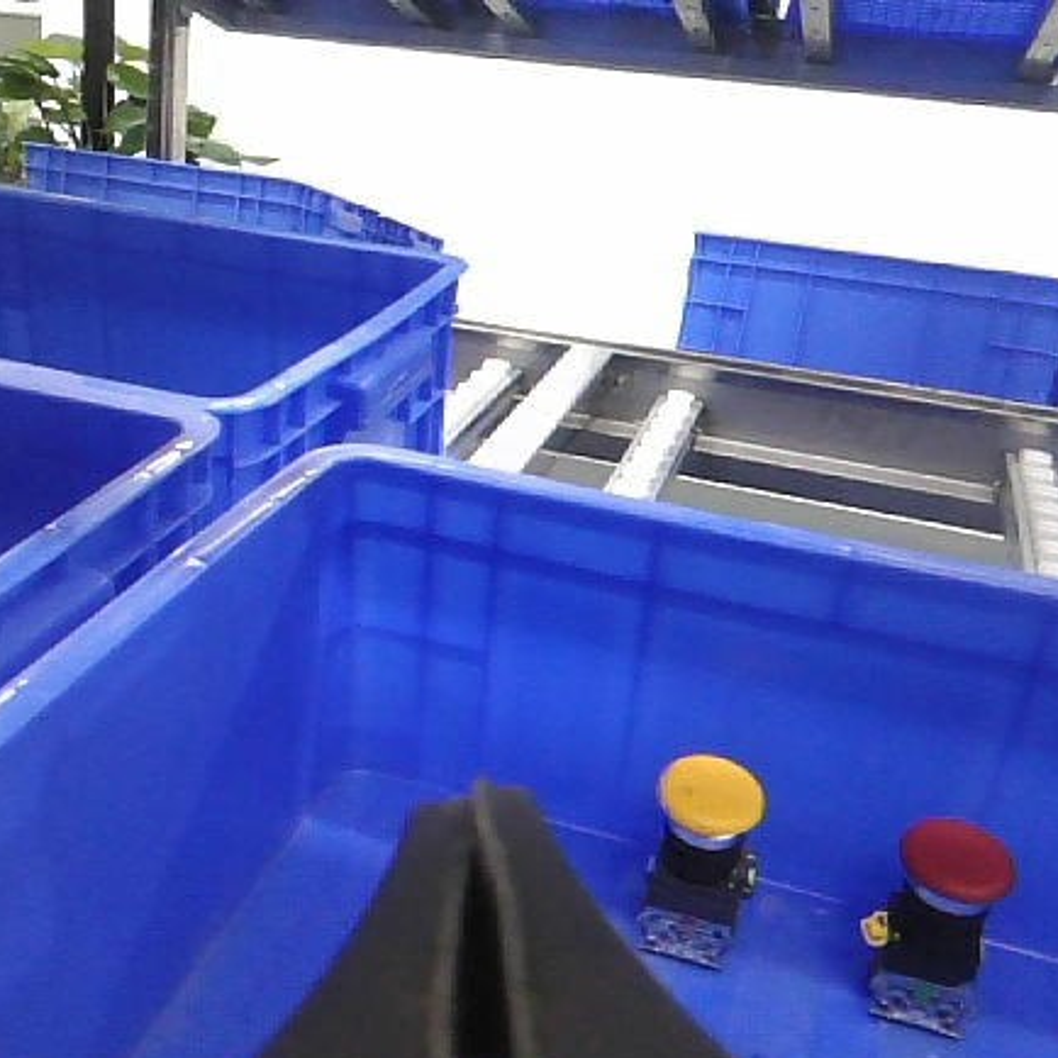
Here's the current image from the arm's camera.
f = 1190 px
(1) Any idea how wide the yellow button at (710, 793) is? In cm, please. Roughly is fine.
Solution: About 4 centimeters
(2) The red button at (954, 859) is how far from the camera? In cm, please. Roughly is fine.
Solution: About 41 centimeters
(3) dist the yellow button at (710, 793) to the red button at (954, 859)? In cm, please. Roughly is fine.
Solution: About 8 centimeters
